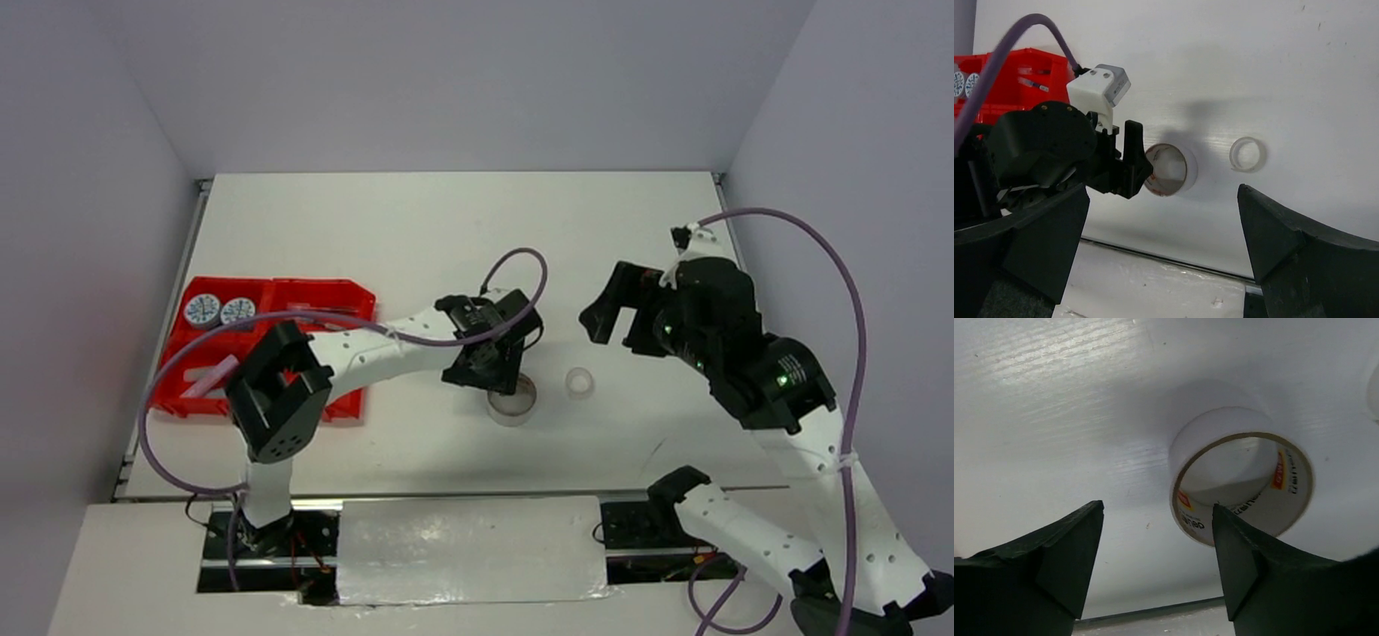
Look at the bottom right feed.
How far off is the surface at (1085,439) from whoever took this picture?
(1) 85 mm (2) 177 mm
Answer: 2
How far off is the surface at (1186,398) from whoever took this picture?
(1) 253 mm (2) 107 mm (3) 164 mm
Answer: 3
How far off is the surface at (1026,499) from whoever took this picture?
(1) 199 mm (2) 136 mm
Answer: 1
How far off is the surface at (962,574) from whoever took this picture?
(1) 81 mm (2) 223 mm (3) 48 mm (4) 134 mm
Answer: 3
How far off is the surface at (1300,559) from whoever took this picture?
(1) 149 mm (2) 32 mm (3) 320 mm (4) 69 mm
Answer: 4
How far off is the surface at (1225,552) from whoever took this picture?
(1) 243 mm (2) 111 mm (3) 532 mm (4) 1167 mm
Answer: 2
